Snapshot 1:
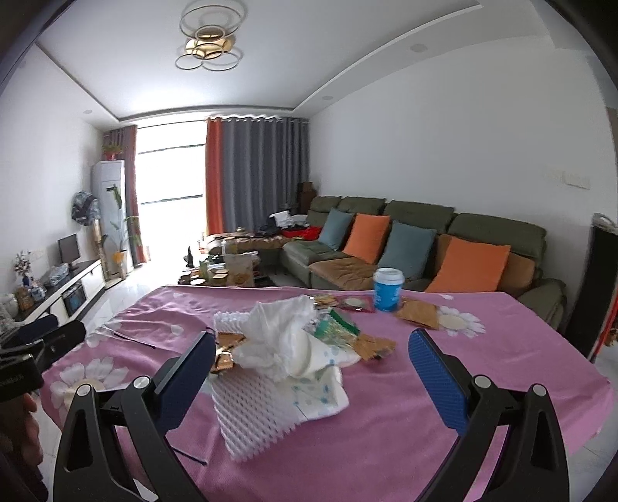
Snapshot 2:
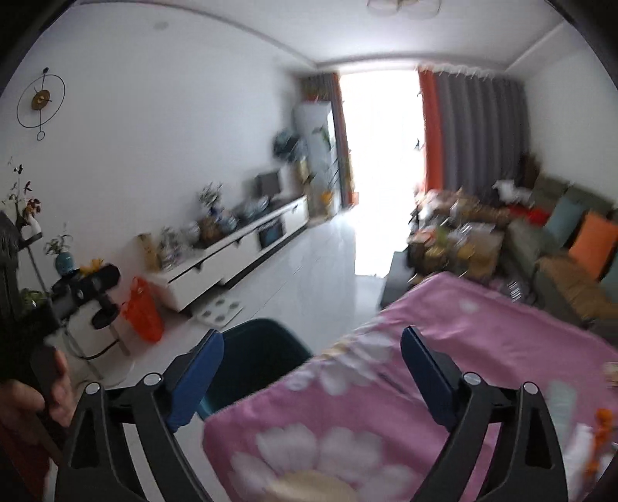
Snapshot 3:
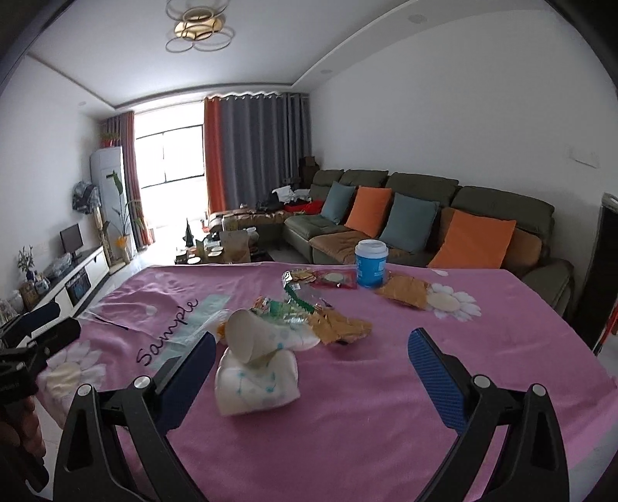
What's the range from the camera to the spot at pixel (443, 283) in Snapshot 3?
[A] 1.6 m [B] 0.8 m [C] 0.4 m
[C]
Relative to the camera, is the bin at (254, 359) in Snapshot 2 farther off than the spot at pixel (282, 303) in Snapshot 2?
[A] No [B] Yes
[A]
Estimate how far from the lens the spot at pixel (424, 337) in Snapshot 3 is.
0.1 m
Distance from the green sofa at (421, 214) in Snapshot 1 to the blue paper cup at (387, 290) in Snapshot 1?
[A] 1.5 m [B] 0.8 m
[A]
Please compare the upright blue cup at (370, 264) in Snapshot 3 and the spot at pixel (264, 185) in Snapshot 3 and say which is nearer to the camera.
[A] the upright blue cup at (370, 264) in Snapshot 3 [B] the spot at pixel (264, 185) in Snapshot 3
[A]
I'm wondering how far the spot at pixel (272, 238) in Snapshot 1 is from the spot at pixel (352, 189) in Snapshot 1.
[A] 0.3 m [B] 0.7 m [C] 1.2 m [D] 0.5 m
[C]
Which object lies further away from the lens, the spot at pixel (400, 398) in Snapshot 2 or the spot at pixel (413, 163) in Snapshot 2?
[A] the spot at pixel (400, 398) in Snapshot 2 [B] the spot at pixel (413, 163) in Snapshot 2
[B]
